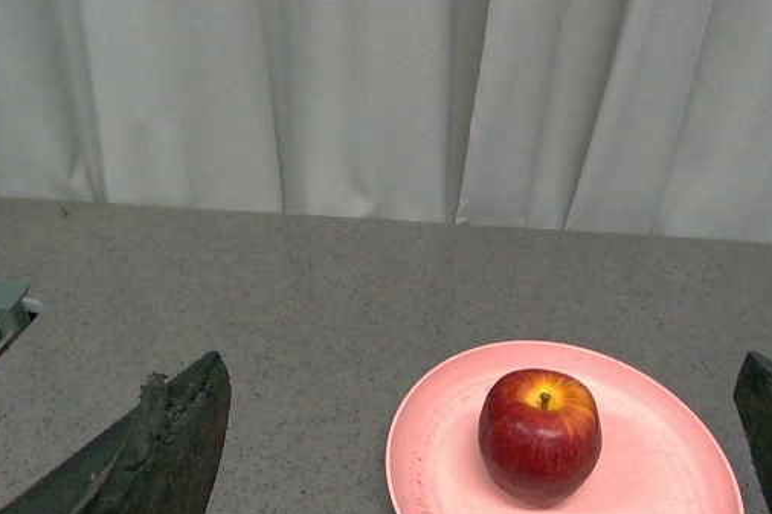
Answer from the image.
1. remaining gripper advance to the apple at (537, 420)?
7 inches
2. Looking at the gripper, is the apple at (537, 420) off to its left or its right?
Right
